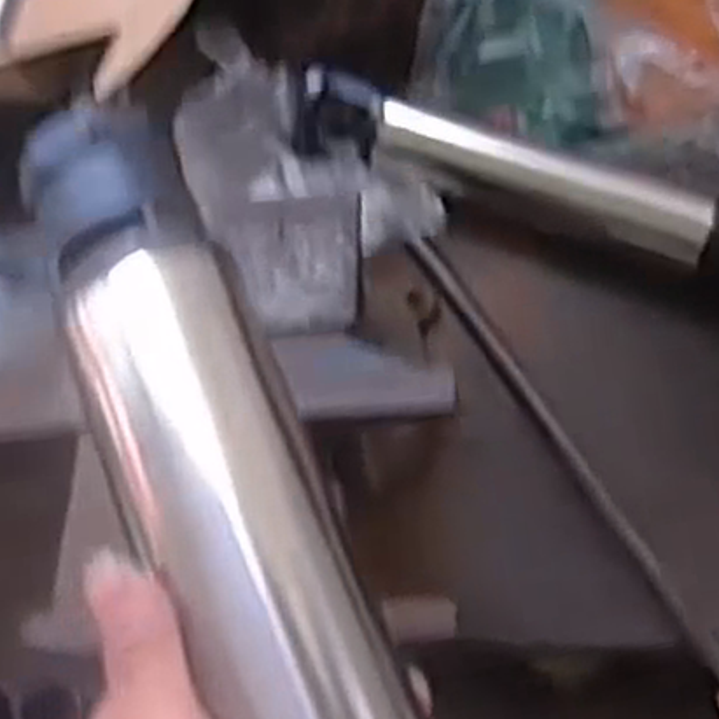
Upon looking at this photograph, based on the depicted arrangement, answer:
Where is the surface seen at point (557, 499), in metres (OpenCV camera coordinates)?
(0.126, 0.088, 0.831)

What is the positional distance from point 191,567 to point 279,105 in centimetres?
55.8

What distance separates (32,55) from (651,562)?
1.920ft

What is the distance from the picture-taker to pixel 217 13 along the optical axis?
91.3 centimetres

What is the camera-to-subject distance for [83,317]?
1.475ft

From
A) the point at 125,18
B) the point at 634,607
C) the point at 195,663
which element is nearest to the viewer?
the point at 195,663

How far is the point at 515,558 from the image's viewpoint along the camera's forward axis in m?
0.83

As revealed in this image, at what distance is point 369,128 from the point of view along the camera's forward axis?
0.90m

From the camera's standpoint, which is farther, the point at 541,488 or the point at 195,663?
the point at 541,488

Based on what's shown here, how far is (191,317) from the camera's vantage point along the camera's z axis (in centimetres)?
44.5

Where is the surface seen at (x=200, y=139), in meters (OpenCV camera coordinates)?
(-0.108, -0.151, 0.897)

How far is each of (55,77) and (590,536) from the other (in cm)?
53.7

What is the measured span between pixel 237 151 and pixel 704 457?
0.38 meters

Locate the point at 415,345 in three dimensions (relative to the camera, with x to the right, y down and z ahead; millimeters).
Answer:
(37, -10, 842)

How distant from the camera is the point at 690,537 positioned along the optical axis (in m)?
0.83

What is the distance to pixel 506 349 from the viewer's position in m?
0.88

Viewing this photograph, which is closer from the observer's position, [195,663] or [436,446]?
[195,663]

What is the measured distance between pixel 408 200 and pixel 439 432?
16.3 cm

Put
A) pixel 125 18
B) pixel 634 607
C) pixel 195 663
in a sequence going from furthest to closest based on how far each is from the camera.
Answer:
pixel 125 18 → pixel 634 607 → pixel 195 663

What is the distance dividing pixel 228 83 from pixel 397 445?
28.4 cm

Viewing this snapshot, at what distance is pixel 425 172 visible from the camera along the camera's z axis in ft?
2.92

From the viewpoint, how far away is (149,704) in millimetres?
371
